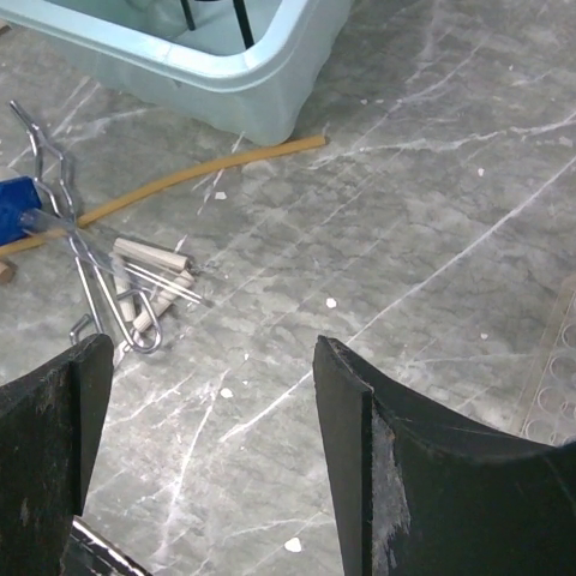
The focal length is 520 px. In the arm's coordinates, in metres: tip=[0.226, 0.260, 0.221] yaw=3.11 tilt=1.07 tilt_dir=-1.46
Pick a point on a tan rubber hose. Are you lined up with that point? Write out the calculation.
Tan rubber hose: pixel (313, 143)
Going straight down, the gripper lands at: (300, 368)
Error right in the picture ≈ 0.013 m
Error up in the picture ≈ 0.157 m
Picture right, in the arm's axes = (cos(yaw), sin(yaw)) = (cos(3.11), sin(3.11)) = (-1.000, 0.032)
Picture up, in the arm's axes = (-sin(yaw), cos(yaw)) = (-0.032, -1.000)
Move = error right × picture right + error up × picture up = 0.013 × (-1.000, 0.032) + 0.157 × (-0.032, -1.000) = (-0.018, -0.157) m
New position = tip + move = (0.226, 0.260) + (-0.018, -0.157) = (0.208, 0.103) m
Distance to move = √((-0.018)² + (-0.157)²) = 0.158 m
Lined up (within 0.02 m)? 0.158 ≥ 0.02, so no
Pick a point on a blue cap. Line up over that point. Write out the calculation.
Blue cap: pixel (12, 198)
Going straight down, the gripper lands at: (300, 368)
Error right in the picture ≈ -0.203 m
Error up in the picture ≈ 0.121 m
Picture right, in the arm's axes = (cos(yaw), sin(yaw)) = (cos(3.11), sin(3.11)) = (-1.000, 0.032)
Picture up, in the arm's axes = (-sin(yaw), cos(yaw)) = (-0.032, -1.000)
Move = error right × picture right + error up × picture up = -0.203 × (-1.000, 0.032) + 0.121 × (-0.032, -1.000) = (0.199, -0.127) m
New position = tip + move = (0.226, 0.260) + (0.199, -0.127) = (0.425, 0.133) m
Distance to move = √(0.199² + (-0.127)²) = 0.236 m
Lined up before the move (within 0.02 m)? 0.236 ≥ 0.02, so no
